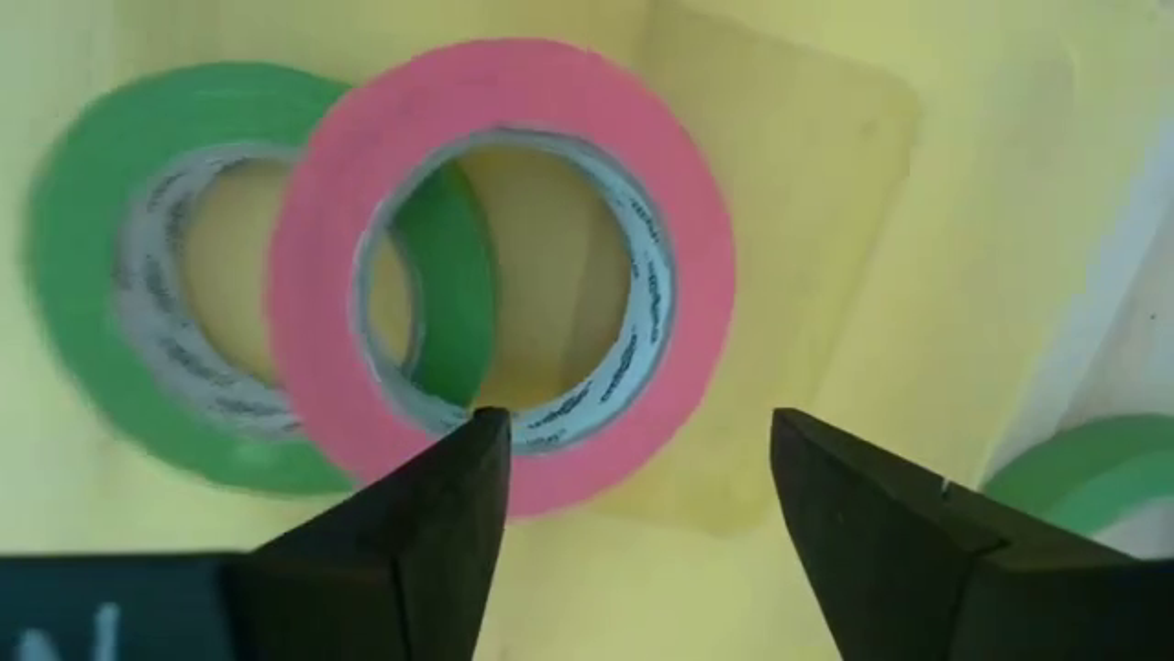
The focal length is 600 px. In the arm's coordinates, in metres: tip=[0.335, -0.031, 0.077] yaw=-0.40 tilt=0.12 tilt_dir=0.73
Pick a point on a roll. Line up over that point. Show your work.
Roll: pixel (523, 92)
Spot straight below the gripper: (614, 346)
Offset right in the image: about -0.024 m
Offset up in the image: about 0.067 m
Image right, in the arm's axes = (cos(yaw), sin(yaw)) = (cos(-0.40), sin(-0.40)) = (0.921, -0.389)
Image up, in the arm's axes = (-sin(yaw), cos(yaw)) = (0.389, 0.921)
Move = offset right * image right + offset up * image up = -0.024 * (0.921, -0.389) + 0.067 * (0.389, 0.921) = (0.004, 0.071) m
Target = tip + move = (0.335, -0.031) + (0.004, 0.071) = (0.339, 0.040) m
Length of the move = sqrt(0.004^2 + 0.071^2) = 0.071 m
Lined up to begin with (within 0.02 m)? 0.071 >= 0.02, so no
